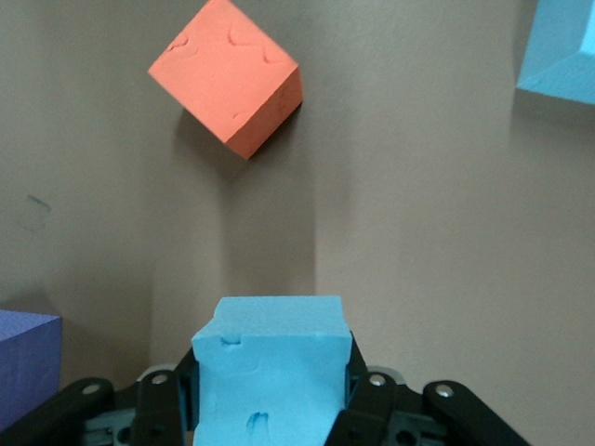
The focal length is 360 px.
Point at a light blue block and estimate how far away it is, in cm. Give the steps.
Location: (271, 355)
Edge pixels: (200, 371), (345, 371)
Span in pixels = 345 - 200 = 145 px
Physical span ≈ 5.2 cm
Distance = focal length * physical span / span in pixels = 360 * 5.2 / 145 = 12.9 cm
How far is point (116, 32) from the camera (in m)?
0.258
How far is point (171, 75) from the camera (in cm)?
19.8
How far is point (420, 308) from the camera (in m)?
0.259
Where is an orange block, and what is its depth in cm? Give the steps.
Location: (221, 69)
Edge pixels: (196, 116), (268, 36)
Span in pixels = sqrt((268 - 196)^2 + (116 - 36)^2) = 108 px
Physical span ≈ 5.9 cm
Distance = focal length * physical span / span in pixels = 360 * 5.9 / 108 = 19.7 cm
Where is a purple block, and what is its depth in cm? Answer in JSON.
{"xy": [30, 336], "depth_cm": 24.1}
